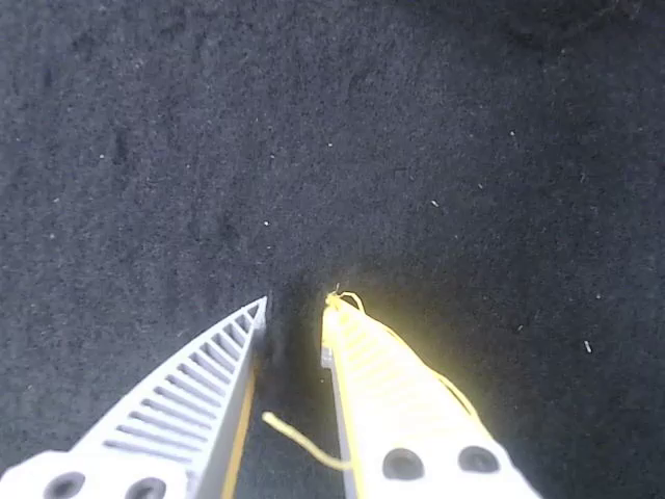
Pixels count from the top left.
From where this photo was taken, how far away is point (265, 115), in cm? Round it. Its depth is about 14 centimeters.
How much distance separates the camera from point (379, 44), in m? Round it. Looks like 0.14 meters.
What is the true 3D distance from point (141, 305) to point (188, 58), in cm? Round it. My estimate is 7 centimeters.
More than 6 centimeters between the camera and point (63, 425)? yes
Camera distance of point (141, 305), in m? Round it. 0.14 meters from the camera.
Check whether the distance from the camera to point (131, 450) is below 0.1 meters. yes
